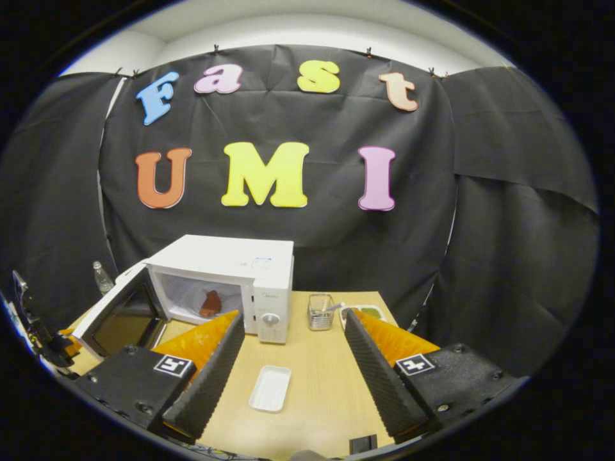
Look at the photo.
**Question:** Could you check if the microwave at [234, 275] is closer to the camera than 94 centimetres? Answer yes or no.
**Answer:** Yes.

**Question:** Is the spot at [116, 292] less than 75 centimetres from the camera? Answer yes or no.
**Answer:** Yes.

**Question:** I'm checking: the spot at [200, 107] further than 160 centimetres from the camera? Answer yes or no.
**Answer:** No.

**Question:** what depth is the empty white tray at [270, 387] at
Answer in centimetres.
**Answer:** 33.4 centimetres.

